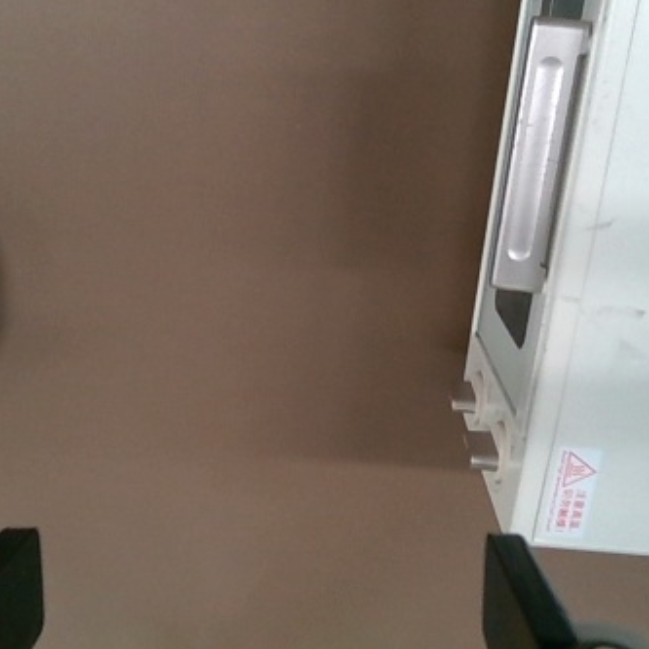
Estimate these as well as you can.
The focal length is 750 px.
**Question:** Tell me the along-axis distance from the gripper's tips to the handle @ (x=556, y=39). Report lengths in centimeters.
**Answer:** 21.3 cm.

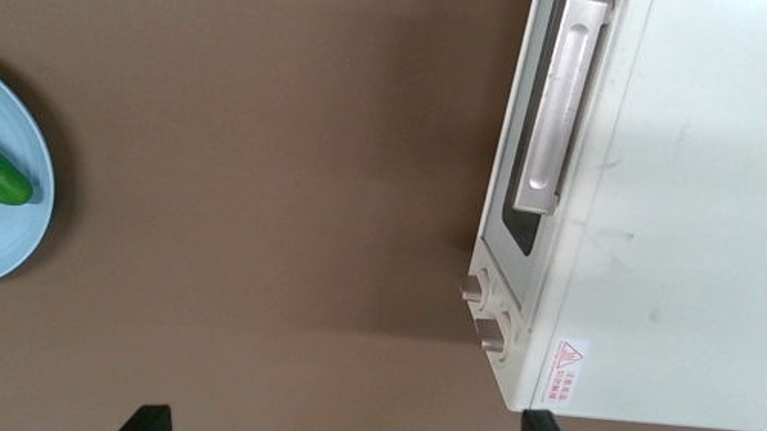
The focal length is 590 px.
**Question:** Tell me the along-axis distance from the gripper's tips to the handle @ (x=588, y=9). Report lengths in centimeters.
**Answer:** 19.6 cm.

